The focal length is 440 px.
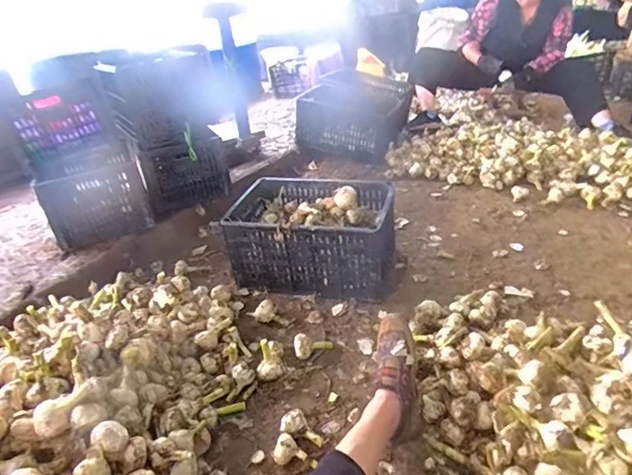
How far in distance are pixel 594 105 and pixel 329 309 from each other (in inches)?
84.33

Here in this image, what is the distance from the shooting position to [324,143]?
2168mm

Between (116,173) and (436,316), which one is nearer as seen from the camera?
(436,316)

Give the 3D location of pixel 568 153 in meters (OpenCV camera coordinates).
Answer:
(1.062, -0.351, 1.861)

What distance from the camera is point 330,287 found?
1.254m

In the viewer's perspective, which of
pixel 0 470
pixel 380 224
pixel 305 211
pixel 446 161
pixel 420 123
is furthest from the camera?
pixel 420 123

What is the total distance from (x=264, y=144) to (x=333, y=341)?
1.304 m

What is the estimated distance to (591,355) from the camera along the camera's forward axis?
90.5cm

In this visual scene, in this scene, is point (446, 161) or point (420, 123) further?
point (420, 123)

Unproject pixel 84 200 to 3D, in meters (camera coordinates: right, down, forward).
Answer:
(-0.732, -0.116, 1.400)

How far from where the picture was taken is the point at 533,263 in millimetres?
1312

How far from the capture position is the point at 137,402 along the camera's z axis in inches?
32.21

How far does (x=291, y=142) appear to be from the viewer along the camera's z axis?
88.00 inches

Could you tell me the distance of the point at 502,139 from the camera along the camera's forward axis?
1856 mm

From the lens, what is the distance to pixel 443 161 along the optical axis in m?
1.923

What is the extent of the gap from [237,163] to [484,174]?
1078 millimetres

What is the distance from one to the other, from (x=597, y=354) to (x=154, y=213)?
1.520 m

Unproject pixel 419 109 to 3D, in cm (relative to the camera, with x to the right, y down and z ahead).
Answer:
(60.4, -75.2, 259.8)

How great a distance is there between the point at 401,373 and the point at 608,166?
4.659 feet

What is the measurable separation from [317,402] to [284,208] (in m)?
0.664

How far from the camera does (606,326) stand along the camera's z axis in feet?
3.309

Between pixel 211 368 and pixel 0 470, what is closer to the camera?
pixel 0 470

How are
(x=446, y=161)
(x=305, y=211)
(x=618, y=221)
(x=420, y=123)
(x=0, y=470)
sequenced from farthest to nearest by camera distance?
(x=420, y=123)
(x=446, y=161)
(x=618, y=221)
(x=305, y=211)
(x=0, y=470)
